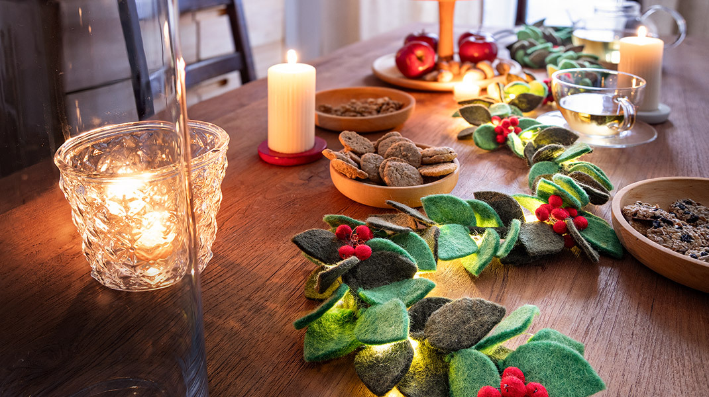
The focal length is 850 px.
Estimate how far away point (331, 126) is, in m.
1.140
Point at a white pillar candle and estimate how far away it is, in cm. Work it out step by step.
Pixel: (291, 106)
Opposite edges: (291, 49), (291, 153)
Size in pixels = 153 − 49 = 104 px
Actual size ≈ 12.5 cm
Depth = focal length × actual size / size in pixels = 850 × 12.5 / 104 = 102.2 cm
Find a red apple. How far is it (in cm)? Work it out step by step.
Pixel: (415, 59)
Opposite edges: (396, 65), (435, 52)
Size in pixels = √((435 − 396)² + (65 − 52)²) = 41 px
Actual size ≈ 6.5 cm
Depth = focal length × actual size / size in pixels = 850 × 6.5 / 41 = 134.8 cm
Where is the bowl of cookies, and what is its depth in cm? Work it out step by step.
Pixel: (391, 169)
Opposite edges: (330, 165), (457, 173)
Size in pixels = √((457 − 330)² + (173 − 165)²) = 127 px
Actual size ≈ 13.8 cm
Depth = focal length × actual size / size in pixels = 850 × 13.8 / 127 = 92.4 cm
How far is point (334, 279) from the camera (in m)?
0.740
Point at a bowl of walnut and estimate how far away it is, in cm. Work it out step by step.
Pixel: (362, 109)
Opposite edges: (315, 111), (413, 106)
Size in pixels = √((413 − 315)² + (111 − 106)²) = 98 px
Actual size ≈ 13.6 cm
Depth = focal length × actual size / size in pixels = 850 × 13.6 / 98 = 118.0 cm
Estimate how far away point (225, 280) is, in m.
0.788
